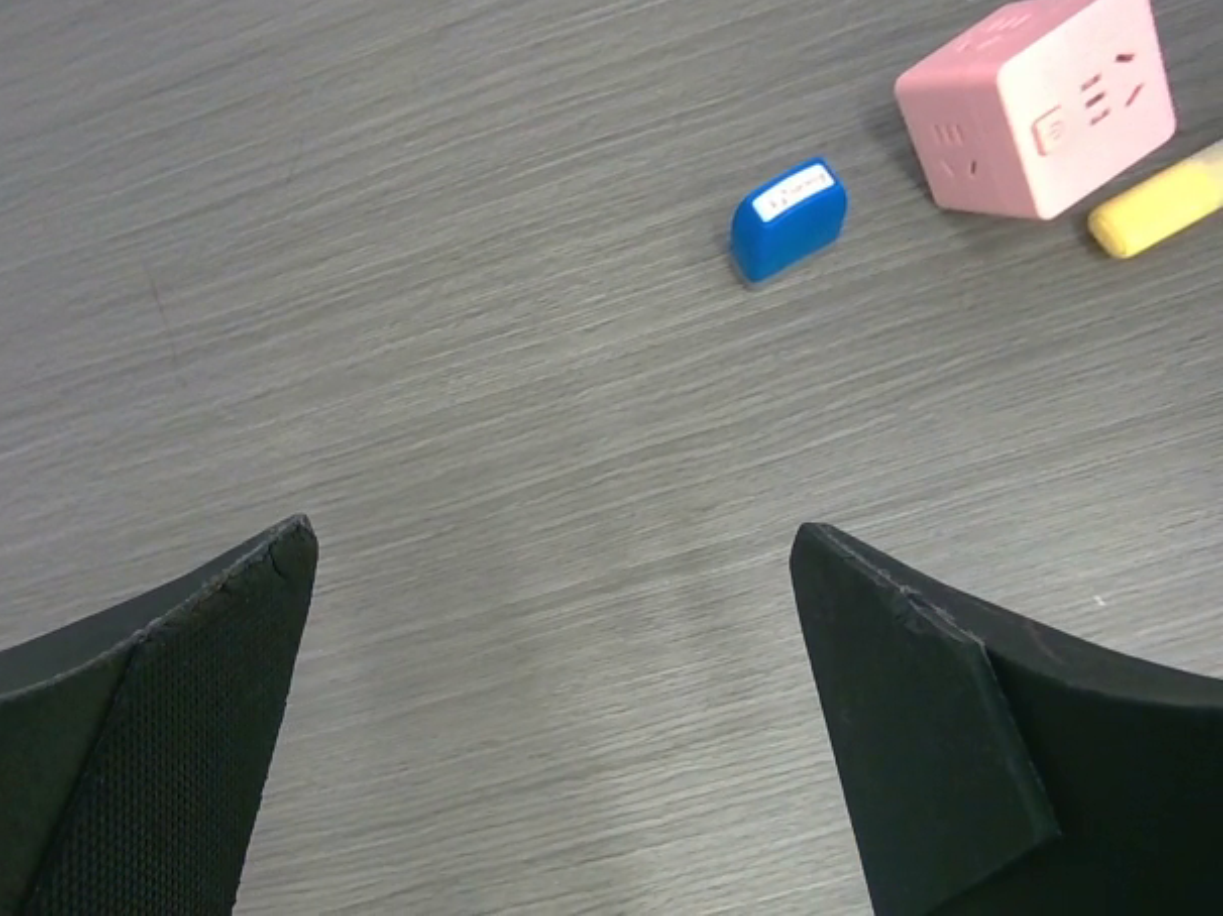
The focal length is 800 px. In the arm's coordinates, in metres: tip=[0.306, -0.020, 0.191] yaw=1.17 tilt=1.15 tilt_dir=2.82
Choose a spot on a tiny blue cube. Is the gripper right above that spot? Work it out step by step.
Tiny blue cube: at (790, 218)
Spot straight below the gripper: (642, 596)
Offset right in the image ≈ 0.062 m
Offset up in the image ≈ 0.133 m
Image right, in the arm's axes = (cos(yaw), sin(yaw)) = (cos(1.17), sin(1.17)) = (0.390, 0.921)
Image up, in the arm's axes = (-sin(yaw), cos(yaw)) = (-0.921, 0.390)
Move = offset right × image right + offset up × image up = 0.062 × (0.390, 0.921) + 0.133 × (-0.921, 0.390) = (-0.098, 0.109) m
Goal = tip + move = (0.306, -0.020) + (-0.098, 0.109) = (0.208, 0.089) m
Length of the move = √((-0.098)² + 0.109²) = 0.147 m
Lined up (within 0.02 m)? 0.147 ≥ 0.02, so no
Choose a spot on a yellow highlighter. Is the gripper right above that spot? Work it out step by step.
Yellow highlighter: at (1179, 194)
Spot straight below the gripper: (642, 596)
Offset right in the image ≈ 0.212 m
Offset up in the image ≈ 0.148 m
Image right, in the arm's axes = (cos(yaw), sin(yaw)) = (cos(1.17), sin(1.17)) = (0.390, 0.921)
Image up, in the arm's axes = (-sin(yaw), cos(yaw)) = (-0.921, 0.390)
Move = offset right × image right + offset up × image up = 0.212 × (0.390, 0.921) + 0.148 × (-0.921, 0.390) = (-0.054, 0.253) m
Goal = tip + move = (0.306, -0.020) + (-0.054, 0.253) = (0.252, 0.233) m
Length of the move = √((-0.054)² + 0.253²) = 0.259 m
Lined up (within 0.02 m)? 0.259 ≥ 0.02, so no
